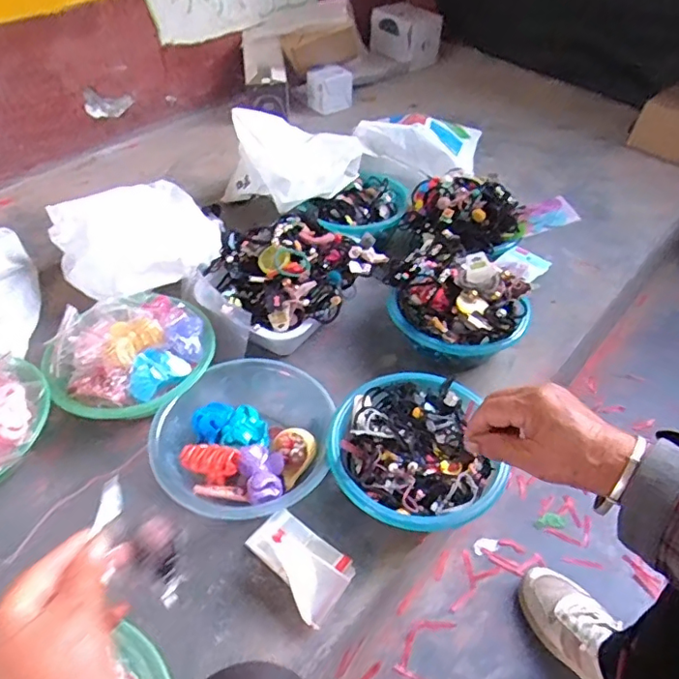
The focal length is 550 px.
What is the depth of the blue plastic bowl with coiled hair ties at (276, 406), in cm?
73.6
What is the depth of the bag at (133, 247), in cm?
97.8
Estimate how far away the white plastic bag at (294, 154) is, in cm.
111.1
